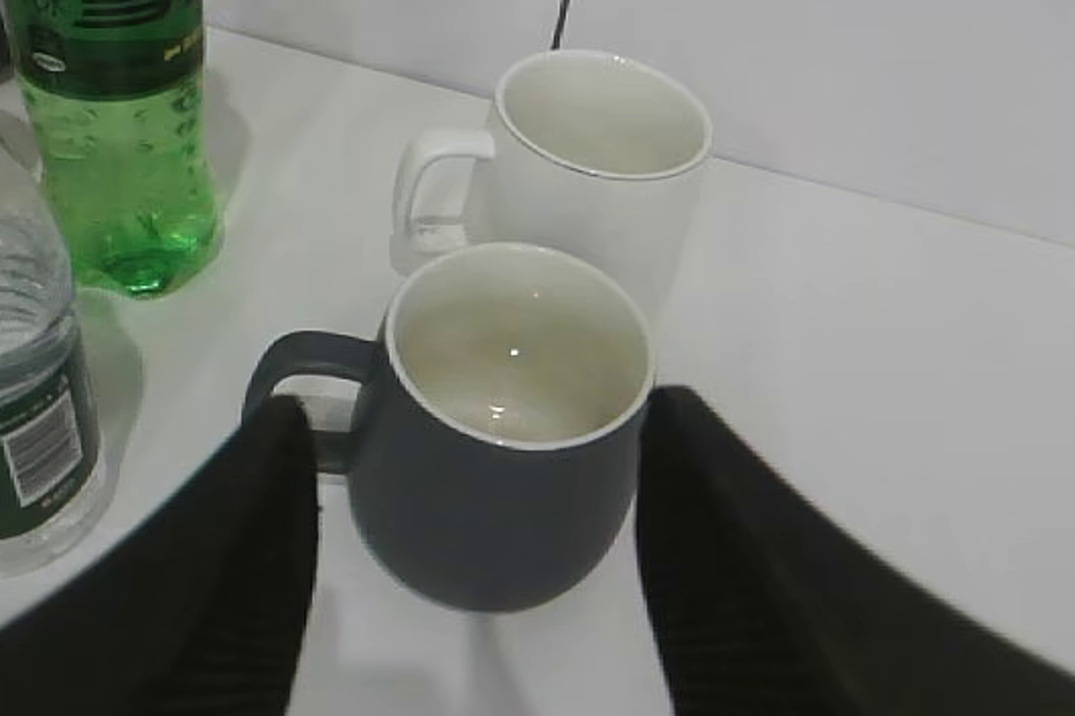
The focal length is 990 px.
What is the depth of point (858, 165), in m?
0.466
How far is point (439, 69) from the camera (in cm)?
49.1
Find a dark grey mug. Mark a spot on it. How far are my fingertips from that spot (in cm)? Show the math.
Where the fingertips would meet: at (483, 472), depth ≈ 12.1 cm
Dark grey mug: at (485, 451), depth ≈ 24.2 cm
Ahead = object depth - fingertip depth = 24.2 - 12.1 = 12.1 cm
Right of the fingertips ≈ -0.1 cm
Down from the fingertips ≈ 2.0 cm
Total distance = √(ahead² + right² + down²) = √(12.1² + (-0.1)² + 2.0²) = 12.3 cm
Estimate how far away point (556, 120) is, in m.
0.374
